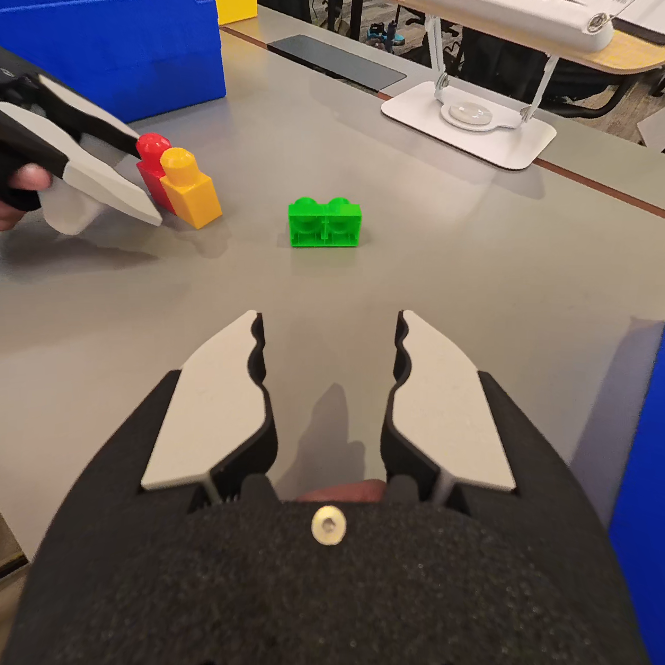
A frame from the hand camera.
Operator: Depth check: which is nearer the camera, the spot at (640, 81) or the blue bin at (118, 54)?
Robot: The blue bin at (118, 54)
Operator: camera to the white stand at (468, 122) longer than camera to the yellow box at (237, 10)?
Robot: Nope
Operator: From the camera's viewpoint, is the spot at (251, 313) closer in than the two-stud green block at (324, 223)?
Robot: Yep
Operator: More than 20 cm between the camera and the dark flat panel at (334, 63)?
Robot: Yep
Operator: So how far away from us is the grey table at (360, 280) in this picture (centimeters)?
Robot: 24.8 cm
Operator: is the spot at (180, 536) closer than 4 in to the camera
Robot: Yep
